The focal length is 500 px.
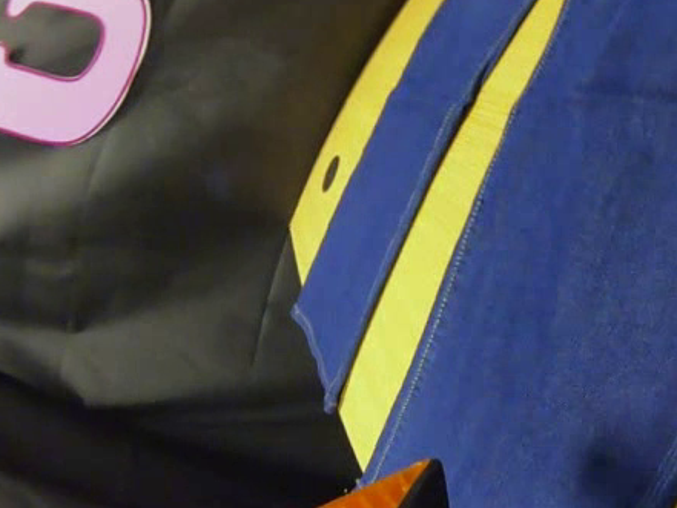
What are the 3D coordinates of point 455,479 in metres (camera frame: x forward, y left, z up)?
(0.236, -0.053, -0.138)

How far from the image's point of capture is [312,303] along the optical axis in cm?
56.1

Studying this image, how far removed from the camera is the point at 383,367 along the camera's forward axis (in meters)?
0.37

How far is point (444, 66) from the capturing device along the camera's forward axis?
0.43 m

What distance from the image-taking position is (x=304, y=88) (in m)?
0.81

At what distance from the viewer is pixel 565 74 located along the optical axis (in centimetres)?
24.6

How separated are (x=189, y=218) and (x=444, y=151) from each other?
0.61 m

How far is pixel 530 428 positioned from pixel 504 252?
10.8cm

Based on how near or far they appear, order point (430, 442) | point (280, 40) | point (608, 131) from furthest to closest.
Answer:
point (280, 40) → point (430, 442) → point (608, 131)

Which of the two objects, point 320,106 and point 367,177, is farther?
point 320,106

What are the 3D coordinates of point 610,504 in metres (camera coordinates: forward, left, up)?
(0.140, -0.090, -0.108)

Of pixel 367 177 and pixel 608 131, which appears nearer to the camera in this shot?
pixel 608 131

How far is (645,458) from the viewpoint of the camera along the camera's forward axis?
5.21 inches

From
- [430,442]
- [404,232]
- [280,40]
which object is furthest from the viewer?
[280,40]

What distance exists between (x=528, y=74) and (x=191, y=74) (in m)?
0.63

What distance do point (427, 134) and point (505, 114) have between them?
11.3cm

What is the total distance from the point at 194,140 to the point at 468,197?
2.074 ft

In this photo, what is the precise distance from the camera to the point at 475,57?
1.225 ft

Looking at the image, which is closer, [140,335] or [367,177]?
[367,177]

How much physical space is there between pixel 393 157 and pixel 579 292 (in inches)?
12.05

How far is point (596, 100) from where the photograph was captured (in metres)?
0.21

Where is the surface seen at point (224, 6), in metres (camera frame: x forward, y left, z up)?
(0.703, 0.231, 0.435)

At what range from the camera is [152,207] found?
0.84 meters
